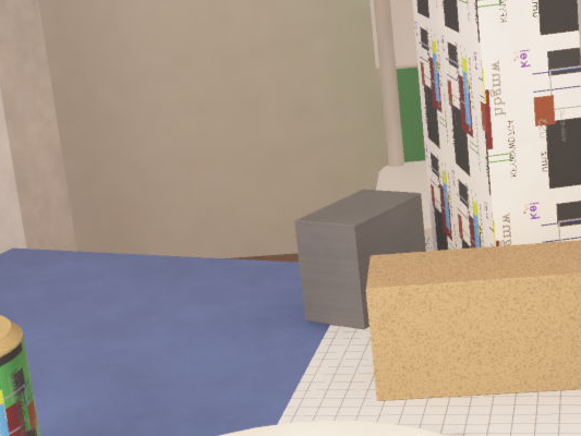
1. Depth estimate for the box at [503, 319], please. No need to be exact.
69cm
2. If I'm looking through this camera, how far away is the spot at pixel [483, 229]? No need to be exact.
77cm
3. Which one is farther, camera-wise: the block at [349, 249] or the spot at pixel [390, 287]?
The block at [349, 249]
4. how much deeper in the frame is the spot at pixel [62, 167] than the spot at pixel [385, 331]
No need to be exact.
134cm
5. The box at [503, 319] from the spot at pixel [482, 245], distance? No need to be exact.
9cm
6. Which one's nearer, the spot at pixel [445, 195] or the spot at pixel [561, 122]?
The spot at pixel [561, 122]
7. what depth is the spot at pixel [482, 245] at
No need to be exact.
78cm
